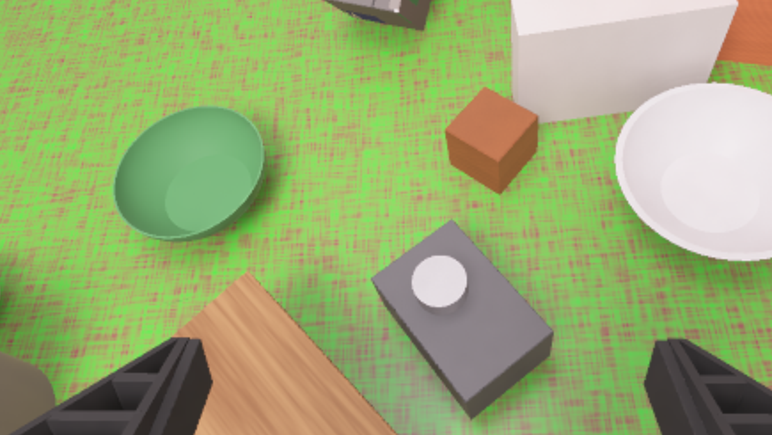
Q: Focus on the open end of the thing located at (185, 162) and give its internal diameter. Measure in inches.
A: 3.1
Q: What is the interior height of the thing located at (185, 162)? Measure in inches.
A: 1.0
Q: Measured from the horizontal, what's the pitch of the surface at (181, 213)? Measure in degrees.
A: 1
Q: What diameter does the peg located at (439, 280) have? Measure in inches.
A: 0.9
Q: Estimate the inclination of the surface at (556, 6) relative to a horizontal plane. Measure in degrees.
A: 0
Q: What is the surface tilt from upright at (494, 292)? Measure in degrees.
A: 90
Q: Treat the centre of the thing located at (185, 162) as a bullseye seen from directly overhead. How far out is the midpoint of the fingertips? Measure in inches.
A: 7.8
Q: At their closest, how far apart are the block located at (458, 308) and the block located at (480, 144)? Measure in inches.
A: 1.5
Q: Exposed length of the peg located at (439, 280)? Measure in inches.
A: 0.4
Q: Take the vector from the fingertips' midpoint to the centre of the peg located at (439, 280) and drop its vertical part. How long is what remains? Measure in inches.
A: 2.5
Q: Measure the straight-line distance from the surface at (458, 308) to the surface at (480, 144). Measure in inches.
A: 3.3
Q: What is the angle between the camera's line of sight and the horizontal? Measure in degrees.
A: 60
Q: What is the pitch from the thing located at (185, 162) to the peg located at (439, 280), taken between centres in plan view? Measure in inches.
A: 6.0
